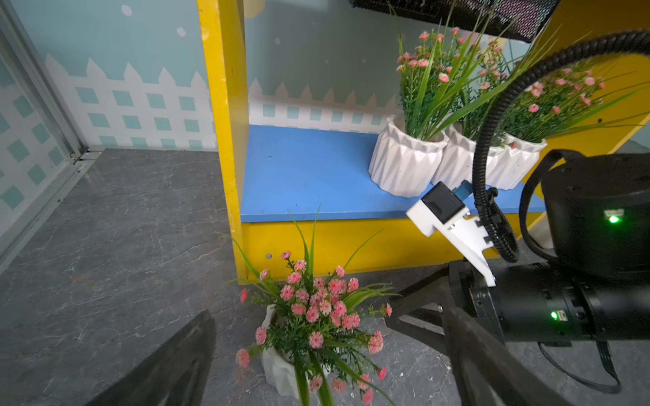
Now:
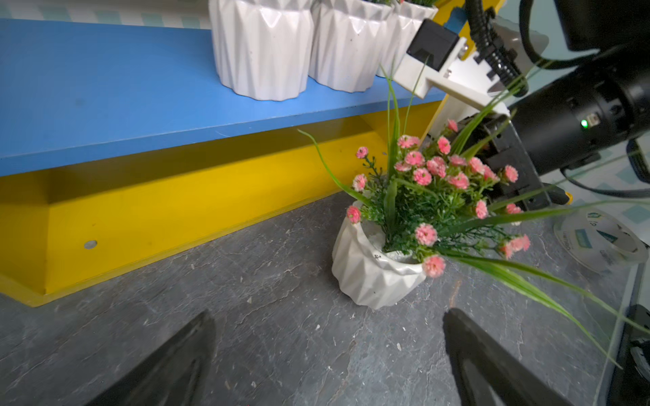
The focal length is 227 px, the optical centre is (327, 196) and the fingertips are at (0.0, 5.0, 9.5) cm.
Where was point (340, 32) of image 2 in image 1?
[460, 160]
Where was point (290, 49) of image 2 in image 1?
[425, 172]
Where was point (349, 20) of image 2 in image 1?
[469, 155]
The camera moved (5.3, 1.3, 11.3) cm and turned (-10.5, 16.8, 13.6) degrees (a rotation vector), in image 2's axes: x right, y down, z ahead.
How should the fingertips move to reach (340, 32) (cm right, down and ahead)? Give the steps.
In image 1: (460, 160)
Lens distortion: small, but non-square pixels can throw off triangulation
Depth ≈ 22.4 cm
Right of the camera ≈ 1.2 cm
Down from the camera ≈ -15.2 cm
Offset = (right, down, depth) − fingertips = (1.2, -15.2, 22.4) − (0.0, 5.0, 9.5) = (1.2, -20.2, 12.9) cm
Is that point where the fingertips would close? no
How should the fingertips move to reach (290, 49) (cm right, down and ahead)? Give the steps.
In image 1: (425, 172)
Lens distortion: small, but non-square pixels can throw off triangulation
Depth ≈ 19.2 cm
Right of the camera ≈ -3.2 cm
Down from the camera ≈ -11.7 cm
Offset = (right, down, depth) − fingertips = (-3.2, -11.7, 19.2) − (0.0, 5.0, 9.5) = (-3.2, -16.7, 9.7) cm
Is that point where the fingertips would close? no
